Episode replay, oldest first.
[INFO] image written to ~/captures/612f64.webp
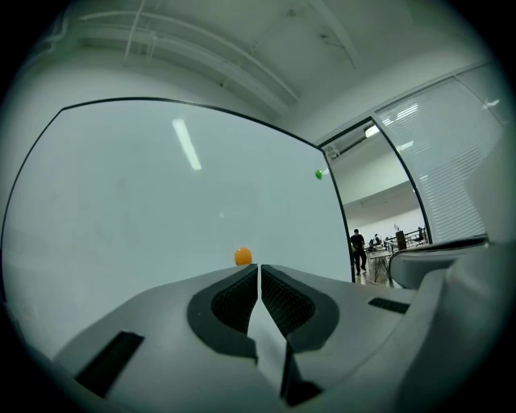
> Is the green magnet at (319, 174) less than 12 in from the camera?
Nope.
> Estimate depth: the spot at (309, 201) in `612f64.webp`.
12.9 in.
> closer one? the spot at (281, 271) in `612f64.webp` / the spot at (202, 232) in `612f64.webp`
The spot at (281, 271) in `612f64.webp`.
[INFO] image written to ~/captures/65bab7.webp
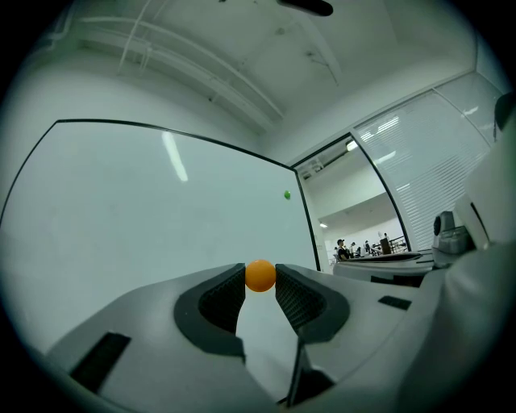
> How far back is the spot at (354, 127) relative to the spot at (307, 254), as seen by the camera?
24.2 in.
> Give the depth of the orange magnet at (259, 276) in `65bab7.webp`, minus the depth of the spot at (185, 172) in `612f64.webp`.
-4.0 in.
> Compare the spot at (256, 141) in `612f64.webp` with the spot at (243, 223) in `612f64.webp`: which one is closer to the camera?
The spot at (243, 223) in `612f64.webp`.
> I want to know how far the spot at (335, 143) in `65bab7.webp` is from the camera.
49.5 in.
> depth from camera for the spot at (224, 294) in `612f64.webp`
2.3 in.
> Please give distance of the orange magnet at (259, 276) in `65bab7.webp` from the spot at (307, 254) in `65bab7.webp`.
13.4 in.
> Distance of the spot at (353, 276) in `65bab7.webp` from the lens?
3.9 in.
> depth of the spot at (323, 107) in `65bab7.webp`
53.5 in.
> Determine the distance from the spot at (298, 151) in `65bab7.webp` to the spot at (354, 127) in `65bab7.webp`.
29.8 in.
